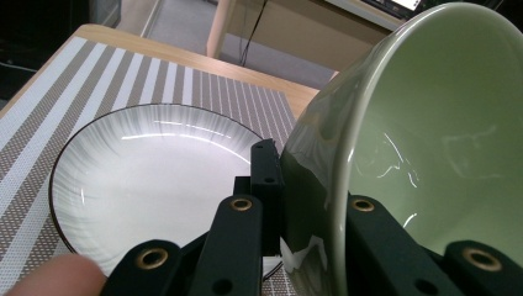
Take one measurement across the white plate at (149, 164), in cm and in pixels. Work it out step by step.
Physical size: about 17.6 cm
Opposite edges: (53, 215), (260, 137)
Size in the image = sqrt((260 - 53)^2 + (215 - 137)^2) = 221 px
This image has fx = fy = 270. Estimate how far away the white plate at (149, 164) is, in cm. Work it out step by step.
Distance from the camera = focal length * physical size / size in the image = 270 * 17.6 / 221 = 21.5 cm
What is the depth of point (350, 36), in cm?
167.3
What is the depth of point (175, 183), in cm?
22.7
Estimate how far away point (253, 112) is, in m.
0.365
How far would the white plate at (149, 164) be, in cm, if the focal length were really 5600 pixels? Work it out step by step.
Distance from the camera = focal length * physical size / size in the image = 5600 * 17.6 / 221 = 446.0 cm
